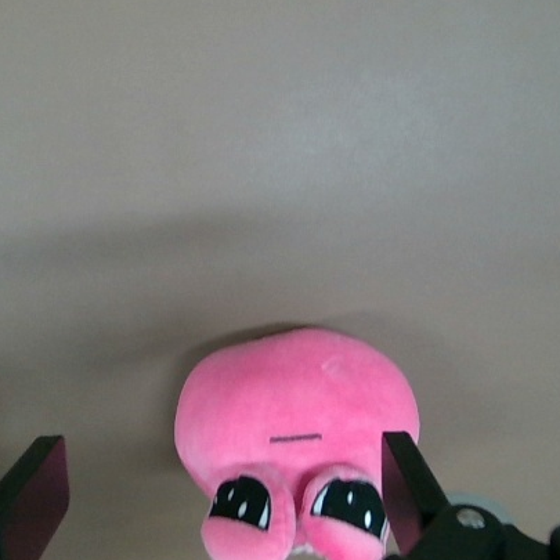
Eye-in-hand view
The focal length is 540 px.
How far must the end effector move forward until its tips are level with the toy located at (x=286, y=412)? Measure in mm. Roughly is fine. Answer: About 192mm along the axis.
Is the toy located at (x=286, y=412) to the gripper's left or to its right? Answer: I'd say right.
